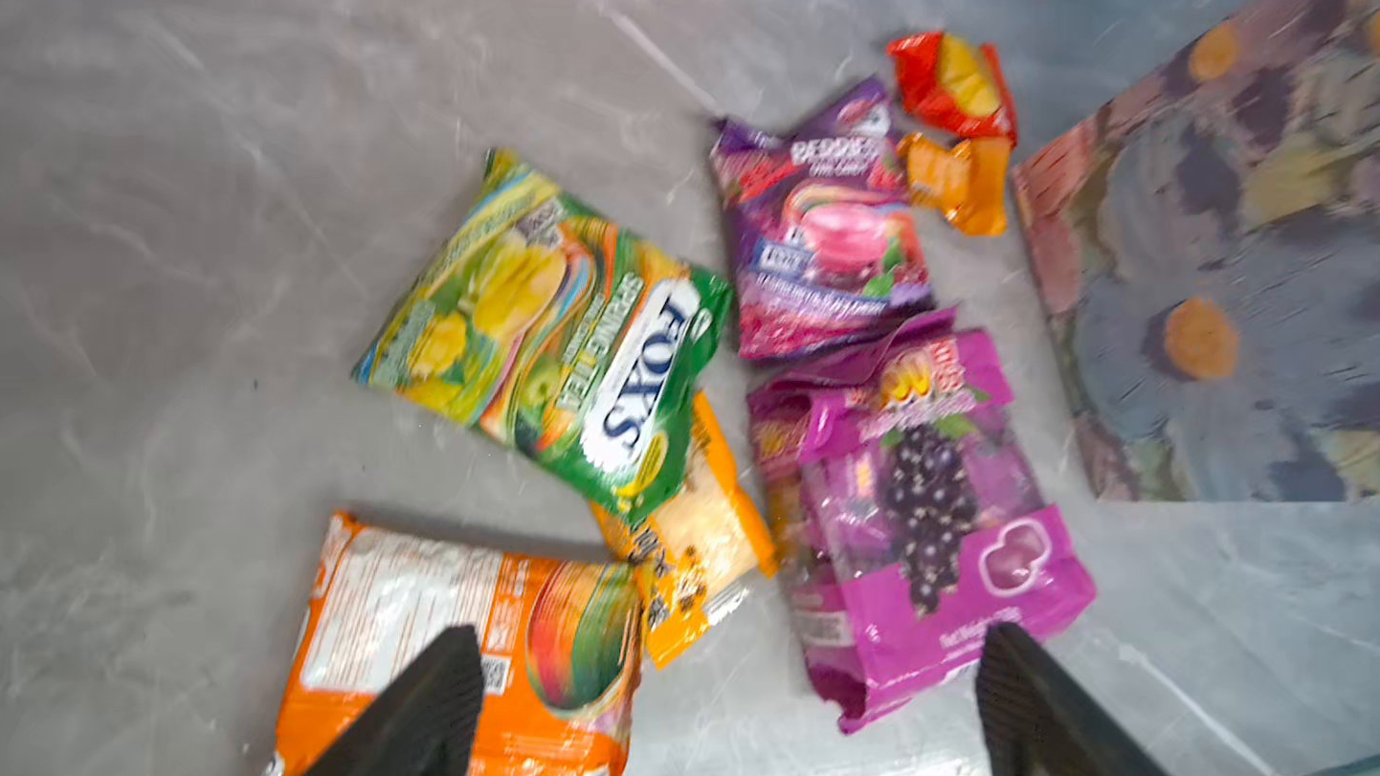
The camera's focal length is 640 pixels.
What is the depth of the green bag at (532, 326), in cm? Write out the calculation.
Real span ≈ 15.1 cm
Edge pixels: (429, 262), (692, 427)
Apparent span = √((692 - 429)² + (427 - 262)²) = 310 px
Depth = focal length × real span / apparent span = 640 × 15.1 / 310 = 31.2 cm
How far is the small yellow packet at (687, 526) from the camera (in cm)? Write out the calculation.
Real span ≈ 6.7 cm
Edge pixels: (623, 556), (750, 498)
Apparent span = √((750 - 623)² + (556 - 498)²) = 140 px
Depth = focal length × real span / apparent span = 640 × 6.7 / 140 = 30.6 cm
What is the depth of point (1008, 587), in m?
0.298
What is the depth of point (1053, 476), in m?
0.395
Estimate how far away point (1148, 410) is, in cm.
34.7
